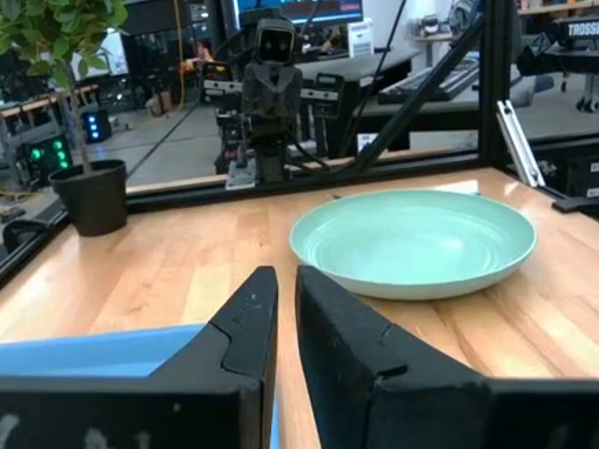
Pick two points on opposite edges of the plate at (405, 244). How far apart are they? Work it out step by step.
Physical size ≈ 23.3 cm
Edges: (291, 245), (534, 245)
Size in pixels = 534 - 291 = 243 px
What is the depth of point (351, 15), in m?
1.414
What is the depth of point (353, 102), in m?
1.044
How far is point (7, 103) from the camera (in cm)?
372.8
